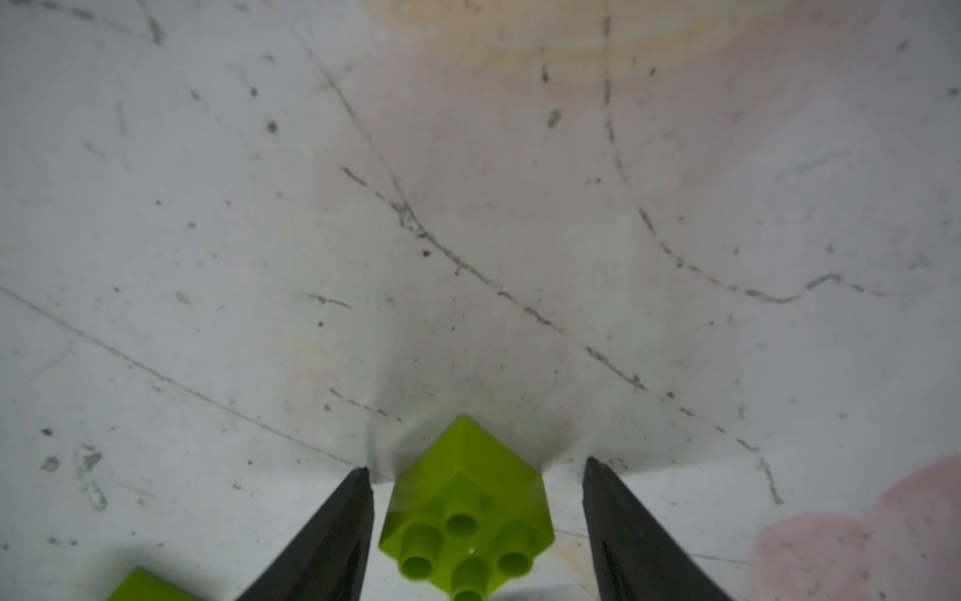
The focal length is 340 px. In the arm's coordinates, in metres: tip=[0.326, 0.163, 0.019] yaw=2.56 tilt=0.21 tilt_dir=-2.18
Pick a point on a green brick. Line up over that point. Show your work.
Green brick: pixel (466, 500)
Where the gripper would land: (478, 489)
Error right in the picture ≈ -0.003 m
Error up in the picture ≈ 0.011 m, after correcting for the viewing angle (in raw pixels, the point is below the landing spot)
Picture right, in the arm's axes = (cos(yaw), sin(yaw)) = (cos(2.56), sin(2.56)) = (-0.836, 0.549)
Picture up, in the arm's axes = (-sin(yaw), cos(yaw)) = (-0.549, -0.836)
Move = error right × picture right + error up × picture up = -0.003 × (-0.836, 0.549) + 0.011 × (-0.549, -0.836) = (-0.004, -0.011) m
New position = tip + move = (0.326, 0.163) + (-0.004, -0.011) = (0.322, 0.152) m
Length of the move = √((-0.004)² + (-0.011)²) = 0.012 m
Lined up to begin with (within 0.02 m)? 0.012 < 0.02, so yes
